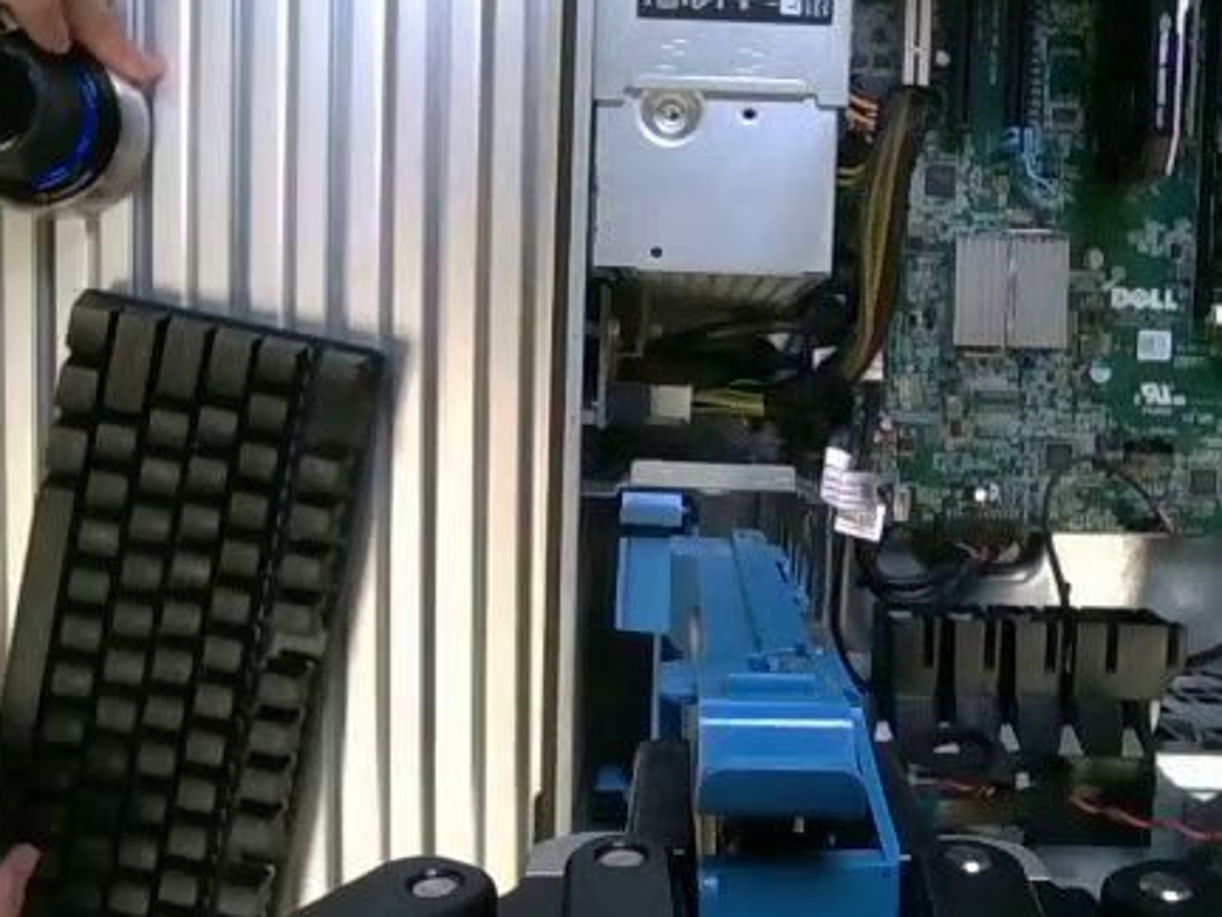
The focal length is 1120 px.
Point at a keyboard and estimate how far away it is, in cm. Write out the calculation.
Position in the image: (173, 649)
Edge pixels: (5, 666), (314, 723)
Apparent size = √((314 − 5)² + (723 − 666)²) = 314 px
Physical size ≈ 12.2 cm
Distance from the camera = focal length × physical size / apparent size = 1120 × 12.2 / 314 = 43.5 cm
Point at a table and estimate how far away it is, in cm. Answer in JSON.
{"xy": [459, 86], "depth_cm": 46.0}
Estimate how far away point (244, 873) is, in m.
0.44
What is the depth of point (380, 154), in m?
0.46
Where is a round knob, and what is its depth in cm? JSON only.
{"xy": [29, 111], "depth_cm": 39.9}
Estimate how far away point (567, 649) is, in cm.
29.2
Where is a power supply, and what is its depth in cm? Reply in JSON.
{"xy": [728, 26], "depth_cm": 28.7}
